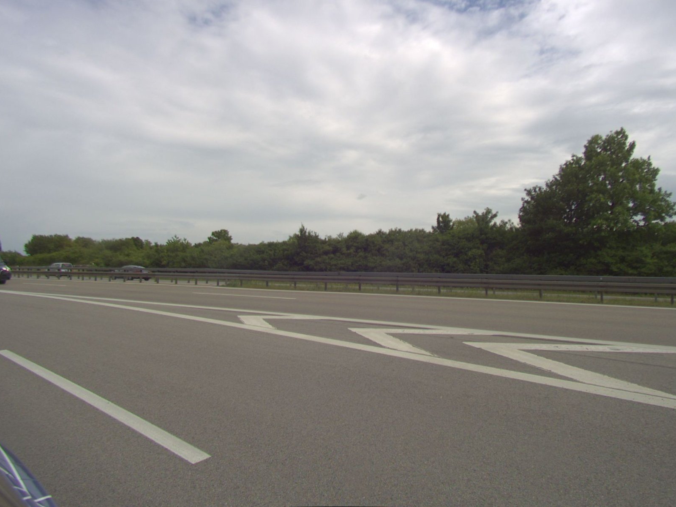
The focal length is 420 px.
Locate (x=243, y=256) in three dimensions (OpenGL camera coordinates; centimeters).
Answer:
(-1140, -32, -5109)

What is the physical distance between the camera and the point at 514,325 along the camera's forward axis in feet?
29.7

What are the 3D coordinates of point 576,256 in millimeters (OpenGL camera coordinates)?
(18699, -206, -32782)

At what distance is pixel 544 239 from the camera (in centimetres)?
3325

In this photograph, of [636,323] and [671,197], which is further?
[671,197]

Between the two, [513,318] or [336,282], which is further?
[336,282]

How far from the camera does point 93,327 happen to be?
372 inches

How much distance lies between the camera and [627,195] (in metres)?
30.7

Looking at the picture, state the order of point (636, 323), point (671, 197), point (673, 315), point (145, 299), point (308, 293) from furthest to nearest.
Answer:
point (671, 197)
point (308, 293)
point (145, 299)
point (673, 315)
point (636, 323)

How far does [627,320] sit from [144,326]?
11.2 meters

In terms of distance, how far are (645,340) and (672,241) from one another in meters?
31.5

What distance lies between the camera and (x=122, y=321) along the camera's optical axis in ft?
33.6

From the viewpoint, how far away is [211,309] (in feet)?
41.3

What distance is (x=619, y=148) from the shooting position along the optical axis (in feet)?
110

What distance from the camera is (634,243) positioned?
31473mm

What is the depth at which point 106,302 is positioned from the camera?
1506cm

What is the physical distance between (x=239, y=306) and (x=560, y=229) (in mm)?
27500

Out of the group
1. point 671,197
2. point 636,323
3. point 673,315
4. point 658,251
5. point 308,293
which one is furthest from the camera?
point 671,197

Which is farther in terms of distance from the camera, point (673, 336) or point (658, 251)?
point (658, 251)

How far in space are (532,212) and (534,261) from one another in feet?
13.2

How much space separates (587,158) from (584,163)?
1.69 meters

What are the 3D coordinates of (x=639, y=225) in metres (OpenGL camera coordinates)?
(23.02, 2.07, -31.96)

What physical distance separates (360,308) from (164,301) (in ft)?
24.4
